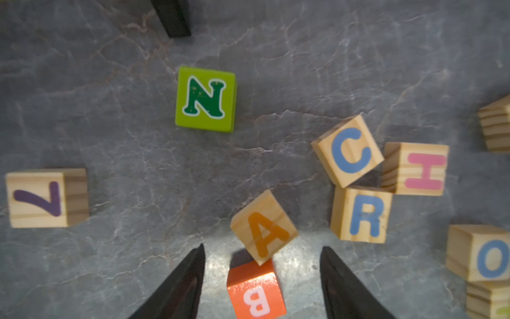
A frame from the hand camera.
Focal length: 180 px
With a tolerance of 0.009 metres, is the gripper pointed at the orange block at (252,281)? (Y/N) N.
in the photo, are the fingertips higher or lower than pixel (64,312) Higher.
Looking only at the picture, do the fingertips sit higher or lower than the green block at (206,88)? Lower.
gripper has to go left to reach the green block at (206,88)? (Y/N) Y.
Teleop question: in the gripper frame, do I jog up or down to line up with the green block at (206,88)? Up.
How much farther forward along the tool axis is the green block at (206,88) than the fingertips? 3.5 centimetres.
